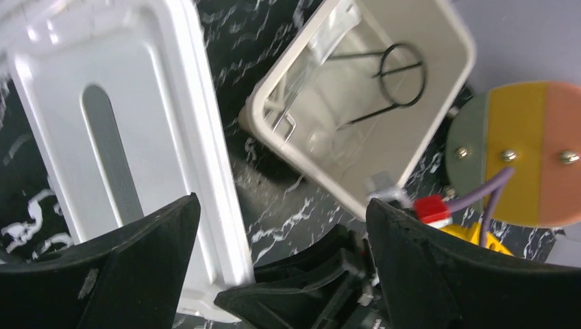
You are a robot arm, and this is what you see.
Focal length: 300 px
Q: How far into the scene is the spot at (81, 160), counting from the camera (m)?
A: Maybe 0.286 m.
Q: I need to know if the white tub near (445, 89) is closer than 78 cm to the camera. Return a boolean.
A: True
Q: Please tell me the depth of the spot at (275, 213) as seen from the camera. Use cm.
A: Around 45.7 cm.
